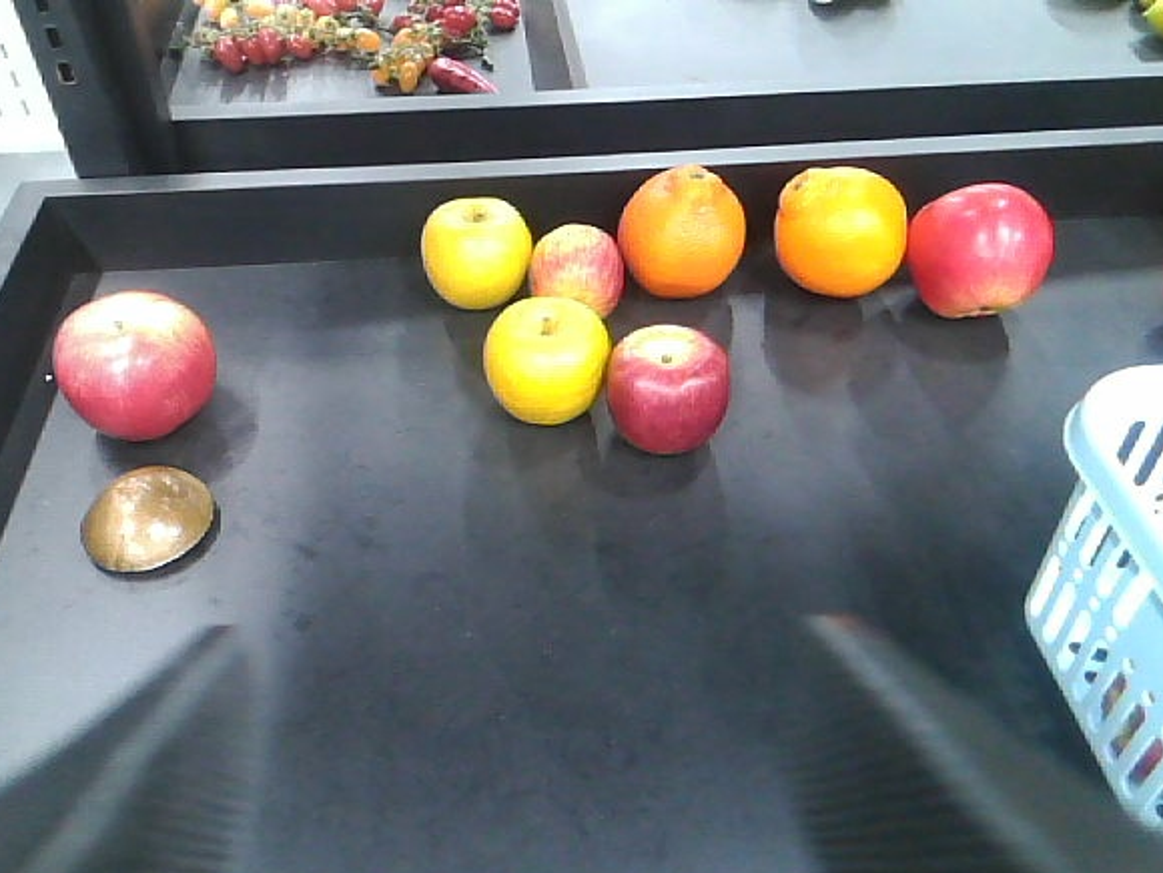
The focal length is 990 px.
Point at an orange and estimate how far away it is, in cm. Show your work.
Position in the image: (680, 235)
Opposite edges: (636, 279), (728, 186)
Size in pixels = sqrt((728 - 636)^2 + (279 - 186)^2) = 131 px
Physical size: about 9.0 cm
Depth = focal length * physical size / size in pixels = 990 * 9.0 / 131 = 68.0 cm
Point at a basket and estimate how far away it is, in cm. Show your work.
Position in the image: (1111, 593)
Opposite edges: (1110, 374), (1110, 787)
Size in pixels = 787 - 374 = 413 px
Physical size: about 18.8 cm
Depth = focal length * physical size / size in pixels = 990 * 18.8 / 413 = 45.1 cm
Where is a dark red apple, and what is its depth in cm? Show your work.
Position in the image: (979, 249)
Opposite edges: (962, 190), (1001, 310)
Size in pixels = sqrt((1001 - 962)^2 + (310 - 190)^2) = 126 px
Physical size: about 8.6 cm
Depth = focal length * physical size / size in pixels = 990 * 8.6 / 126 = 67.6 cm
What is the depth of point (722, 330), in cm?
72.1
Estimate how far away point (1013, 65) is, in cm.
99.6
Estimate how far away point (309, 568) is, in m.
0.566
